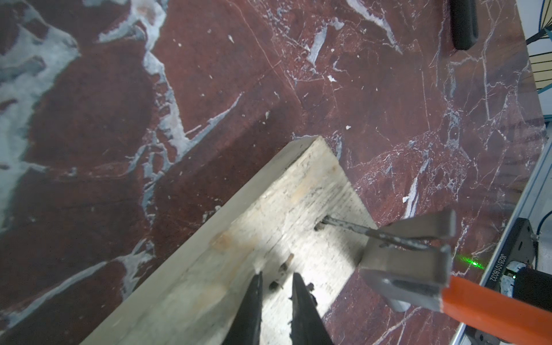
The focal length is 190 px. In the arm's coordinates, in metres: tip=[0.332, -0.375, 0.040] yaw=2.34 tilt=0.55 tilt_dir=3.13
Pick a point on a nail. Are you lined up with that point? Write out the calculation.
Nail: at (352, 228)
Going straight down, the gripper lands at: (270, 273)
Gap right in the picture ≈ 0.048 m
Gap up in the picture ≈ 0.018 m
Picture right, in the arm's axes = (cos(yaw), sin(yaw)) = (cos(2.34), sin(2.34)) = (-0.696, 0.718)
Picture up, in the arm's axes = (-sin(yaw), cos(yaw)) = (-0.718, -0.696)
Move = gap right × picture right + gap up × picture up = 0.048 × (-0.696, 0.718) + 0.018 × (-0.718, -0.696) = (-0.046, 0.022) m
Goal = tip + move = (0.332, -0.375) + (-0.046, 0.022) = (0.286, -0.353) m
Distance to move = √((-0.046)² + 0.022²) = 0.051 m
Lined up (within 0.02 m)? 0.051 ≥ 0.02, so no
